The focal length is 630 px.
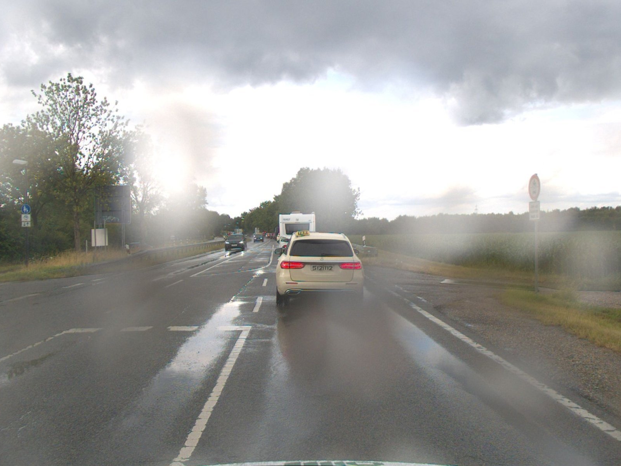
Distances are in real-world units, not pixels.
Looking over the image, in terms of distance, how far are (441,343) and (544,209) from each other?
7456 mm

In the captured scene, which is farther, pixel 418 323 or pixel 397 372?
pixel 418 323

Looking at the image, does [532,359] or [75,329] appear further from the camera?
[75,329]

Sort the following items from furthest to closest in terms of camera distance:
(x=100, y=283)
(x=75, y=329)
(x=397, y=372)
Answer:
(x=100, y=283), (x=75, y=329), (x=397, y=372)

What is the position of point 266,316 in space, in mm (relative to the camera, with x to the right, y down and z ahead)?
(-797, 1433, 11316)

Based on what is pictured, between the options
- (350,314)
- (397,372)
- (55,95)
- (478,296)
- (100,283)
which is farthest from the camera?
(55,95)

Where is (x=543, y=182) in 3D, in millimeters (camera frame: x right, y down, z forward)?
(5539, -1147, 14948)

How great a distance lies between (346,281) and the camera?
12.3 metres

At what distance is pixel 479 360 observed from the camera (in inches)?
299

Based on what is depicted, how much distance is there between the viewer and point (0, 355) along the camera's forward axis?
8.15 metres

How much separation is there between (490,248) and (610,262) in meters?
9.99

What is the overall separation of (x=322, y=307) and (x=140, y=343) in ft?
15.1

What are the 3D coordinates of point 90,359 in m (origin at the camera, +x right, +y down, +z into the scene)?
(-2.71, 1.48, 7.69)

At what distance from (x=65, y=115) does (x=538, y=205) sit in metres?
34.7

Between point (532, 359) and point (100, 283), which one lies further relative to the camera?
point (100, 283)

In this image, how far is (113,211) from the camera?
46.1 m

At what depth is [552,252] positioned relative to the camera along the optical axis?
2679 centimetres

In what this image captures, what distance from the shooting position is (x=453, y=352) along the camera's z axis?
322 inches

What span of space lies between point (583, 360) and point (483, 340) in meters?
1.38

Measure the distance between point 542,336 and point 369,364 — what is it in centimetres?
386

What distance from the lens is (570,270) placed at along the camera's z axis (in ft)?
87.1

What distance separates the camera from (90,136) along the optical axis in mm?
42073

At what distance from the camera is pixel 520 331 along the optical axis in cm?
1032
